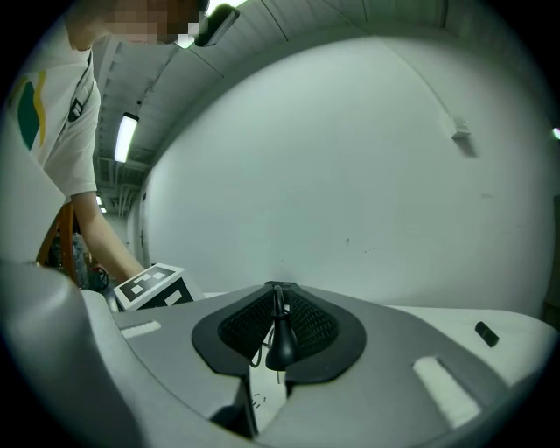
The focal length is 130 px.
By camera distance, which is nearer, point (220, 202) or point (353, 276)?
point (353, 276)

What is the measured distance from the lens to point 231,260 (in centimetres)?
60.9

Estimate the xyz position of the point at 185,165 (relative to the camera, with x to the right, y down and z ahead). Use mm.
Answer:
(-795, -445, 885)

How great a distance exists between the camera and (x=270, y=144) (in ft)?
1.818

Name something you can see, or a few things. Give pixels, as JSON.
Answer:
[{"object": "plug", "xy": [281, 347]}]

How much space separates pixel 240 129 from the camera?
65.4cm

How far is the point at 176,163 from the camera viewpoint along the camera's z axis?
976 mm

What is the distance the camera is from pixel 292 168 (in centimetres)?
50.2

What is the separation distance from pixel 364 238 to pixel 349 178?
0.205 metres

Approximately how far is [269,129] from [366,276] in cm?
74.5

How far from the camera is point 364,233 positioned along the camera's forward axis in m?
0.384

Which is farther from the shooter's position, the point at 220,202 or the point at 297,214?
the point at 220,202

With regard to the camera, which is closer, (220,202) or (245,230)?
(245,230)

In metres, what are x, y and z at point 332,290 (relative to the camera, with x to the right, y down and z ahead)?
(0.173, 0.245, 0.414)

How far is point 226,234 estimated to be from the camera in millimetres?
629

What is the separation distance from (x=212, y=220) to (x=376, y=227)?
0.764m

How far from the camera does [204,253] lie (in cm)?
70.8

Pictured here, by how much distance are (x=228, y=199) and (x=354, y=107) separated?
709mm
